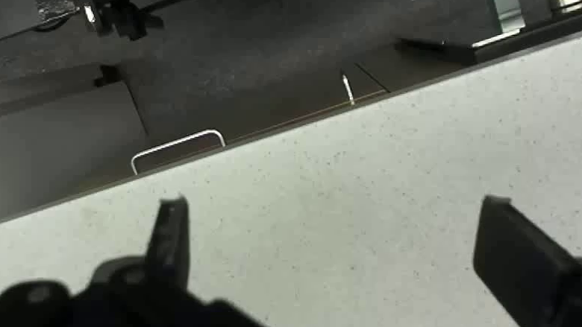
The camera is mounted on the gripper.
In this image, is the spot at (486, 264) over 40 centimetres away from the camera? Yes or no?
no

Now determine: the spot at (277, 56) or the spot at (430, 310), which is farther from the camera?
the spot at (277, 56)

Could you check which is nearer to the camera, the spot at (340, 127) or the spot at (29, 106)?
the spot at (340, 127)

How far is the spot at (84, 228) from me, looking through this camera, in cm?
47 centimetres

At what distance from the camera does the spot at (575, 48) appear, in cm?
42 centimetres

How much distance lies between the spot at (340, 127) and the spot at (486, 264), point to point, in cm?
28 centimetres

